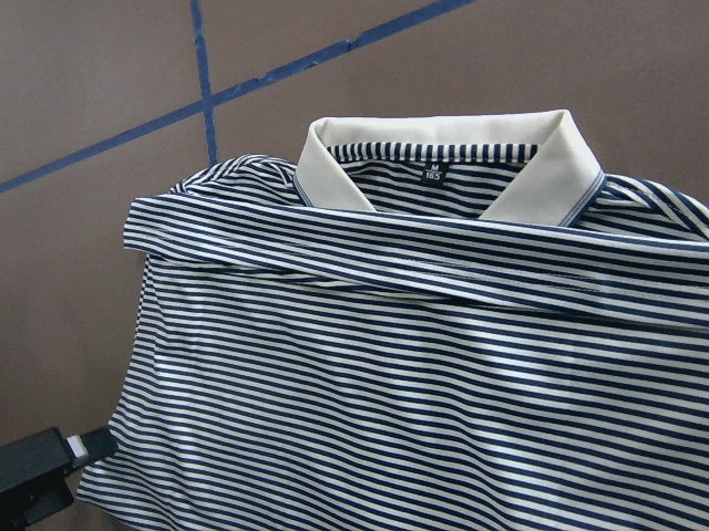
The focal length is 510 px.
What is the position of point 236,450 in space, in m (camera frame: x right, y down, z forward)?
(-0.079, 0.124, 0.341)

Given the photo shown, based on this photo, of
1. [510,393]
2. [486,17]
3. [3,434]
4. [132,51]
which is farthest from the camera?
[3,434]

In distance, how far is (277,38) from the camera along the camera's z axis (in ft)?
1.244

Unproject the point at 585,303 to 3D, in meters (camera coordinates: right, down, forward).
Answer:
(0.110, 0.019, 0.245)

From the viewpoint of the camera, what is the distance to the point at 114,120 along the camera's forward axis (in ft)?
1.468

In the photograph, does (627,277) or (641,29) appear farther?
(641,29)

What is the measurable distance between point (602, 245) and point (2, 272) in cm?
53.1

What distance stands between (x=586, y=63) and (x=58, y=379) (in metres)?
0.483

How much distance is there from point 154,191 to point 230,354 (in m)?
0.165

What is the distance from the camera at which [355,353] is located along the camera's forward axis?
0.299 meters

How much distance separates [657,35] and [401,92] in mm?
147

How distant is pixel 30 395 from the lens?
1.549 ft

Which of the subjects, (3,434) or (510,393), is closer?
(510,393)

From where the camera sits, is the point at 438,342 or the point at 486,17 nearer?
the point at 438,342

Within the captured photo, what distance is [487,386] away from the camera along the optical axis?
0.882 feet

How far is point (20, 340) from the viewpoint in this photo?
0.483m

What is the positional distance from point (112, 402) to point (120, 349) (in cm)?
4.5

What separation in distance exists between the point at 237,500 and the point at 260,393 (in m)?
0.074

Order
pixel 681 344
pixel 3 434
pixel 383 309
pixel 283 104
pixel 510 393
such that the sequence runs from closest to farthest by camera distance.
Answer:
1. pixel 681 344
2. pixel 510 393
3. pixel 383 309
4. pixel 283 104
5. pixel 3 434

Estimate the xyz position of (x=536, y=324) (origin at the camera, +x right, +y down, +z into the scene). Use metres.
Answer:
(0.091, 0.031, 0.257)

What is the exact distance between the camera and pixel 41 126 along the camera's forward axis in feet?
1.609

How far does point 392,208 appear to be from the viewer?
30.8 centimetres

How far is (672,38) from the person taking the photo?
27.1 cm
